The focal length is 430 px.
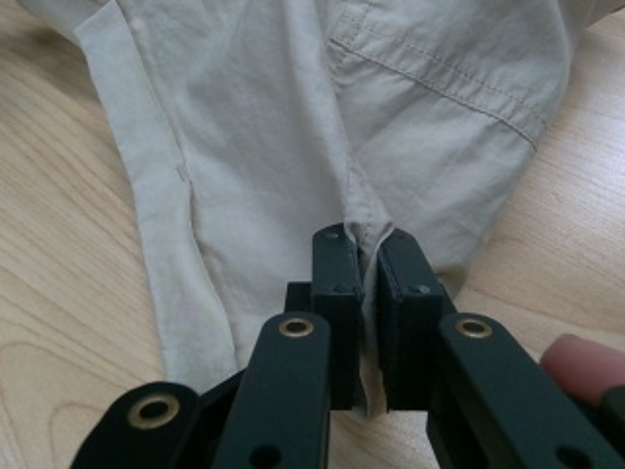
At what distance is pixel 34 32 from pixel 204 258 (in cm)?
19.5

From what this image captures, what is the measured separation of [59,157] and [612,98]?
23.5 centimetres

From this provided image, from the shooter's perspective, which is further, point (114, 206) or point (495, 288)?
point (114, 206)

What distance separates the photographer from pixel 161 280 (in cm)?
12.2

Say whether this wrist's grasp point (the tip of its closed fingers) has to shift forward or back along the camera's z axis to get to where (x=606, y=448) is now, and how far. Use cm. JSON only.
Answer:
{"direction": "back", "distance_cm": 6.7}

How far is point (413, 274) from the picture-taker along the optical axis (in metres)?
0.08

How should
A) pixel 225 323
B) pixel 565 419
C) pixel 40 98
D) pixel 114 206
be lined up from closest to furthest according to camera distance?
1. pixel 565 419
2. pixel 225 323
3. pixel 114 206
4. pixel 40 98

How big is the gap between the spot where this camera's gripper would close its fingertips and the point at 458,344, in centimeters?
4.8

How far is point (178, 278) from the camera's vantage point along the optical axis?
0.392 feet

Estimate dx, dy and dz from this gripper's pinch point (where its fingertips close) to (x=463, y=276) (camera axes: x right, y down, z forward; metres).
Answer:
(0.031, 0.006, 0.008)

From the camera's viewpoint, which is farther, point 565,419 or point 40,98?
point 40,98

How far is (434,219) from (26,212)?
14.6cm

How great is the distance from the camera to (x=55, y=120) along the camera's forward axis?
0.620 ft

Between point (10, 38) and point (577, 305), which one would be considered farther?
point (10, 38)

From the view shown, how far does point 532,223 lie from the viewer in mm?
144

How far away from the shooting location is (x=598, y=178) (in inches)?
6.08

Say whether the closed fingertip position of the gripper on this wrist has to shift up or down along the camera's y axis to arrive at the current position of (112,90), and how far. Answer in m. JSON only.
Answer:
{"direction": "up", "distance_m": 0.065}

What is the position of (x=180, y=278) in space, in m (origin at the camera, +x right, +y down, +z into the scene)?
(-0.037, 0.012, 0.119)

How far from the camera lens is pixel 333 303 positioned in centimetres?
7.4

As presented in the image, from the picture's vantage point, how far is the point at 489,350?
64 millimetres

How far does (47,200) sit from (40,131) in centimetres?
4.3

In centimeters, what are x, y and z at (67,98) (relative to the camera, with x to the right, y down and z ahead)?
(-11.2, -6.2, 19.7)

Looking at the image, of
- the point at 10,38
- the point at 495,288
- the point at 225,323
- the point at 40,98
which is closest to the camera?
the point at 225,323

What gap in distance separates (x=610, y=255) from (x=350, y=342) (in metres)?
0.11

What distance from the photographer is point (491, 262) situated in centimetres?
13.6

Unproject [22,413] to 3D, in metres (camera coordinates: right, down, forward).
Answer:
(-0.079, 0.049, 0.117)

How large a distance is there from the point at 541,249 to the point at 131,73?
16.9 cm
